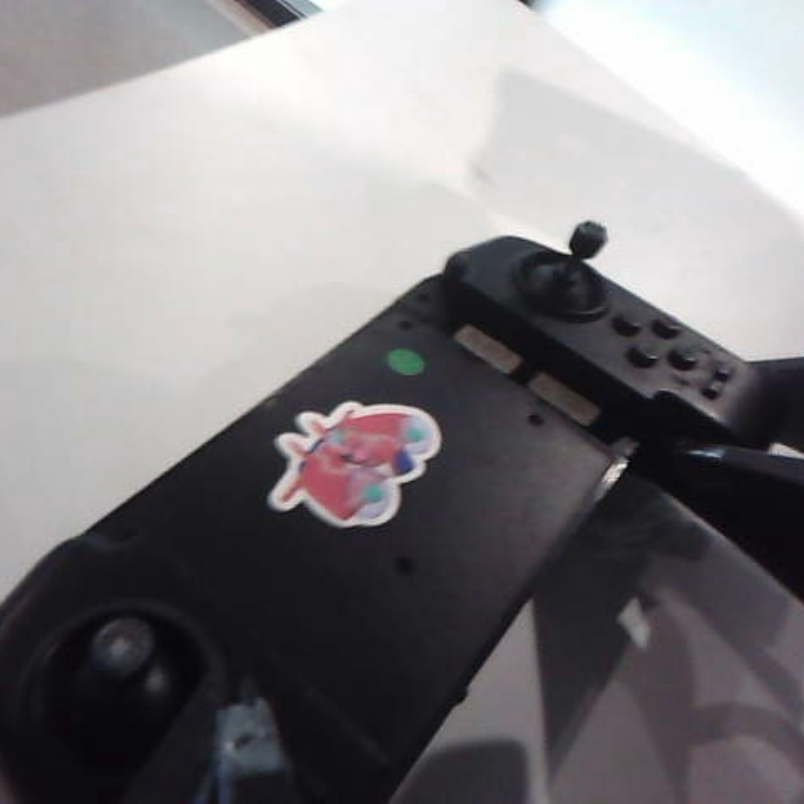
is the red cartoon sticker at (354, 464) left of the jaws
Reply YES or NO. NO.
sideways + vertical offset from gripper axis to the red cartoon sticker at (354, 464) Right 0.022 m, then down 0.025 m.
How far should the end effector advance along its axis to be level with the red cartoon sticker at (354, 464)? Roughly 0.092 m.
